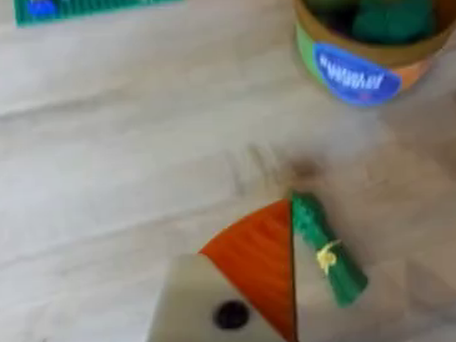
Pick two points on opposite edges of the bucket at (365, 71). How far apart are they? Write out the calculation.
True size ≈ 12.1 cm
Edges: (297, 47), (442, 47)
Size in pixels = 442 - 297 = 145 px
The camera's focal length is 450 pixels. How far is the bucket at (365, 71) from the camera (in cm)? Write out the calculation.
Distance = focal length × true size / size in pixels = 450 × 12.1 / 145 = 37.6 cm
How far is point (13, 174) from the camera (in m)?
0.404
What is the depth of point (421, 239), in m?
0.392
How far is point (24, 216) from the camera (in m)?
0.389
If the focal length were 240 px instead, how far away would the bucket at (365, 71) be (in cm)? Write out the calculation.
Distance = focal length × true size / size in pixels = 240 × 12.1 / 145 = 20.0 cm
